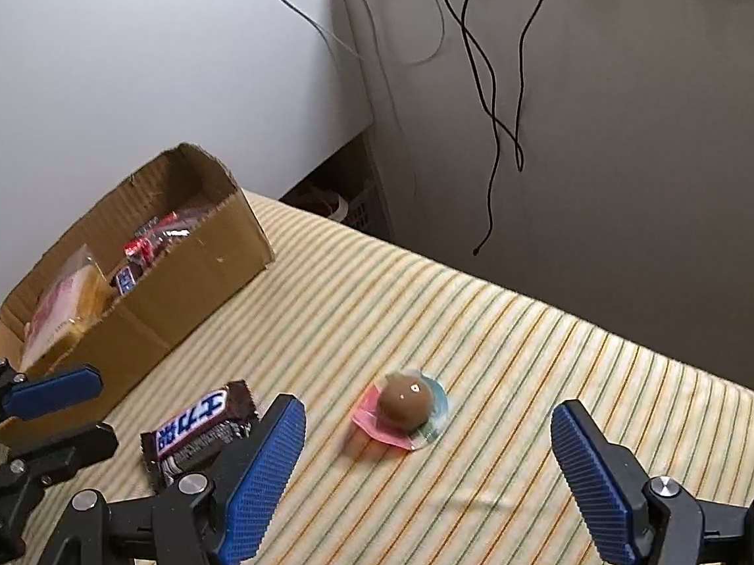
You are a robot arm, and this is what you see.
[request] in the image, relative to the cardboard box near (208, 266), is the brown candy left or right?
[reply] right
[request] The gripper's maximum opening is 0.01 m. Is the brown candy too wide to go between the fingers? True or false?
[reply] true
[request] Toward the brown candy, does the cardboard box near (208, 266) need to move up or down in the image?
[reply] down
